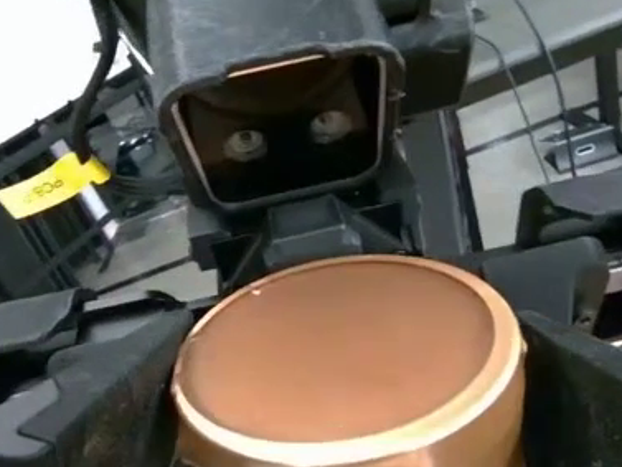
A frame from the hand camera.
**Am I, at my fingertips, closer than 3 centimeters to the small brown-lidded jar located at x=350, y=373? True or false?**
true

